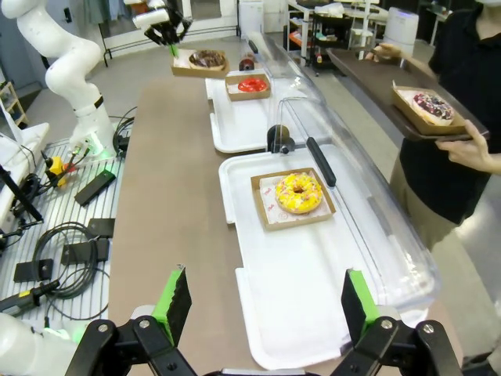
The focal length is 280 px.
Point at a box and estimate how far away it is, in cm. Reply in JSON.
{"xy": [254, 180], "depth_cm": 59.5}
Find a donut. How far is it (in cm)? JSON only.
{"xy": [300, 195], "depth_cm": 55.5}
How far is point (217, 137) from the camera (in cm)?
70.5
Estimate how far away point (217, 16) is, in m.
3.597
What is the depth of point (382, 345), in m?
0.083
